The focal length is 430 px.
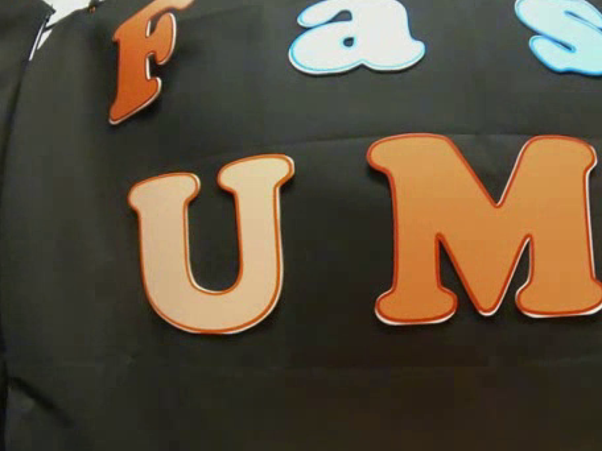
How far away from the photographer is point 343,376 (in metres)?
0.664

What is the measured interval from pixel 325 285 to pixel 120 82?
719 mm

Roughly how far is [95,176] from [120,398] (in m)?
0.529

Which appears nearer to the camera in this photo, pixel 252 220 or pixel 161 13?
pixel 252 220

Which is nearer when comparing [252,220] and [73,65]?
[252,220]

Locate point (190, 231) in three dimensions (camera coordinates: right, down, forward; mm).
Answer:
(-204, 8, 766)

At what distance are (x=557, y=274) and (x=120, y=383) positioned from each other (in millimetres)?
856

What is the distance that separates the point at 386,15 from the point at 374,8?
0.107 feet

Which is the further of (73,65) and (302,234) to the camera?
(73,65)

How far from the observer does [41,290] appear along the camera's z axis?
2.563 feet

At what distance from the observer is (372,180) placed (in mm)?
707

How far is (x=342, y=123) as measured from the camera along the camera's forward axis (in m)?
0.736

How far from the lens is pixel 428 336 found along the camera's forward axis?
0.653m

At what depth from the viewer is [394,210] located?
0.690 meters

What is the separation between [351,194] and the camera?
71.1 centimetres

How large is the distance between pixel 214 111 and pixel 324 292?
0.453 meters

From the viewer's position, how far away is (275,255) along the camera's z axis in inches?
28.24

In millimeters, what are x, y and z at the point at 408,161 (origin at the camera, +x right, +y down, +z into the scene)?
(178, -127, 691)

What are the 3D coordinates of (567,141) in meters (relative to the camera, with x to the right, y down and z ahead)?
(0.481, -0.201, 0.660)

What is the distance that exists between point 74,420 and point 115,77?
0.884 metres

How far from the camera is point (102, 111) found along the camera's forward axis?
0.876 metres
